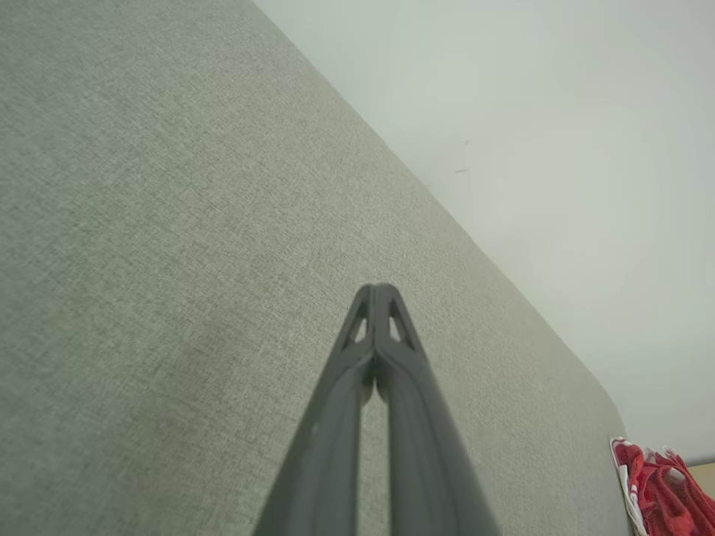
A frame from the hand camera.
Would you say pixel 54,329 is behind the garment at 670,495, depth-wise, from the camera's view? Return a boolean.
False
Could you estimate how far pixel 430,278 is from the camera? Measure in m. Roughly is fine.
0.29 m.
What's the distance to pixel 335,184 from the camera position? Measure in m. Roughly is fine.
0.26 m.
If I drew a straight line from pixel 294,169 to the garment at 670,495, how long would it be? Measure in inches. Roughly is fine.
21 in.
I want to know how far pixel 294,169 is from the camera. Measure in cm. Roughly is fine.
23 cm.
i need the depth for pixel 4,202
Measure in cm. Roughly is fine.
12 cm.
